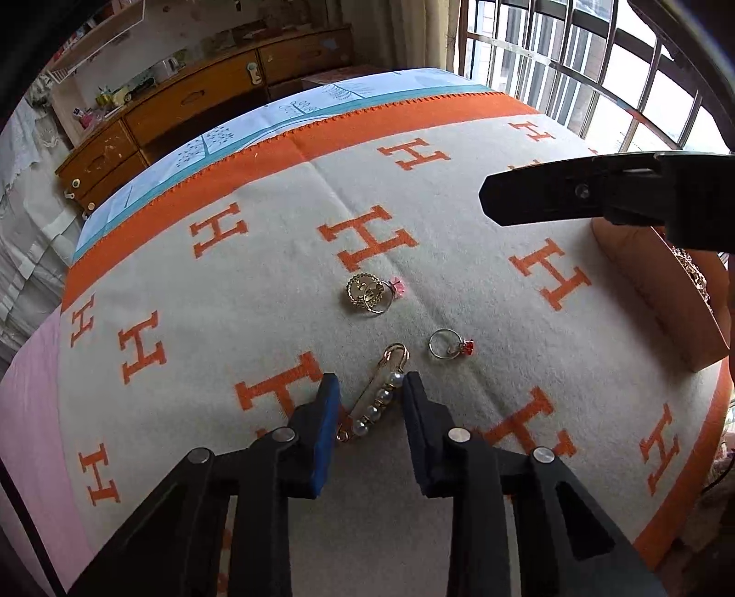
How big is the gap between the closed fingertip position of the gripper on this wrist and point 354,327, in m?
0.030

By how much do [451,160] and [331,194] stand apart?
0.107 metres

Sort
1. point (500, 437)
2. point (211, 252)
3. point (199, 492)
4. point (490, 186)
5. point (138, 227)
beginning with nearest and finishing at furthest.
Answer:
point (199, 492)
point (490, 186)
point (500, 437)
point (211, 252)
point (138, 227)

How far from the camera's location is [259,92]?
703 millimetres

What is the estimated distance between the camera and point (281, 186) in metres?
0.203

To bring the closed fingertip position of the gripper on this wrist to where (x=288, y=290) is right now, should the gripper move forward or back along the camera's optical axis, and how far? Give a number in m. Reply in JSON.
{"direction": "forward", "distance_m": 0.026}

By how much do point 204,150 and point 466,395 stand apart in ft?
1.214

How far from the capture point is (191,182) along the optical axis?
0.229 m

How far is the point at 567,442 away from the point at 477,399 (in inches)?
2.29

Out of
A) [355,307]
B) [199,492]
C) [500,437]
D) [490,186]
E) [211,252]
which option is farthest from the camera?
[211,252]

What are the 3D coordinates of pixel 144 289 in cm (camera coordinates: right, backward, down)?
(-17.3, -17.0, -1.8)

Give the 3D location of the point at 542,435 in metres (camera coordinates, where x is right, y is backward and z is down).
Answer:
(0.086, -0.109, 0.061)

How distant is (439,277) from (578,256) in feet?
0.358

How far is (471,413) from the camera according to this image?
0.390 feet

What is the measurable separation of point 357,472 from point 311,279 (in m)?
0.106

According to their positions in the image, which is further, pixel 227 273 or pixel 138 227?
pixel 138 227

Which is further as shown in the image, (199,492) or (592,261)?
(592,261)

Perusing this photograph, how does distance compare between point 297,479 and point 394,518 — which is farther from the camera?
point 394,518

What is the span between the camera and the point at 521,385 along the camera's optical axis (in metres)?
0.122

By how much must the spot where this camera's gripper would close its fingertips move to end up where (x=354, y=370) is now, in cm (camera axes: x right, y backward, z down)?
(-0.5, -0.3, -0.7)

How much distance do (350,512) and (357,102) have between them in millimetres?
392

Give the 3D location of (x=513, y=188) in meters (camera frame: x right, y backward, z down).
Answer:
(0.048, -0.077, -0.040)

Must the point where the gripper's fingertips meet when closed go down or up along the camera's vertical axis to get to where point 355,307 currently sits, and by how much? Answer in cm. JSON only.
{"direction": "up", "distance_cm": 3.7}

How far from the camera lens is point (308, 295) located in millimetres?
154

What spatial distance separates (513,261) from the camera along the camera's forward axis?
0.508 ft

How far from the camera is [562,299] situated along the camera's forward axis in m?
0.141

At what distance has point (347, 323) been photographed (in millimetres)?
145
